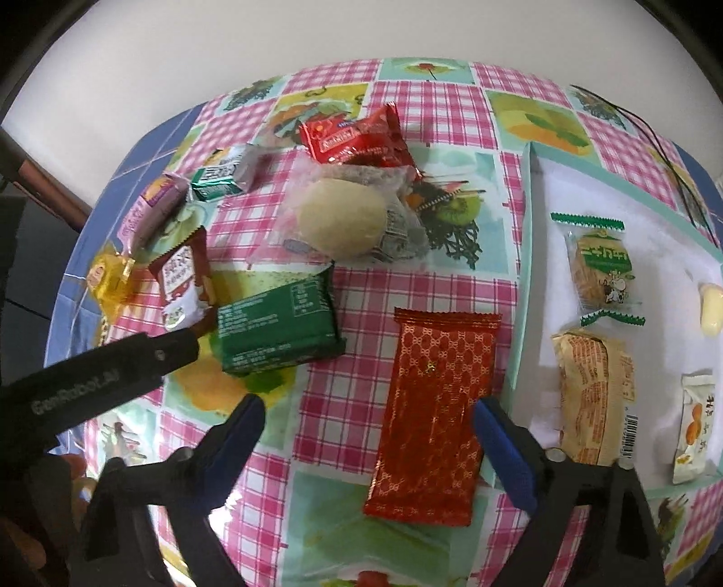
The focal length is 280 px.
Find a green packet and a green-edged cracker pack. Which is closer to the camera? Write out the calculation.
Green packet: pixel (287, 324), depth: about 14.5 cm
Green-edged cracker pack: pixel (601, 267), depth: about 12.5 cm
Compare the depths: 12.5 < 14.5
Closer to the camera: green-edged cracker pack
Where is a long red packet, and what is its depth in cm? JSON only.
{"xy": [430, 453], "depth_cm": 12.8}
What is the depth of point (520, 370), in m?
0.139
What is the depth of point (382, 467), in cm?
13.0
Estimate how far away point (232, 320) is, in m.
0.150
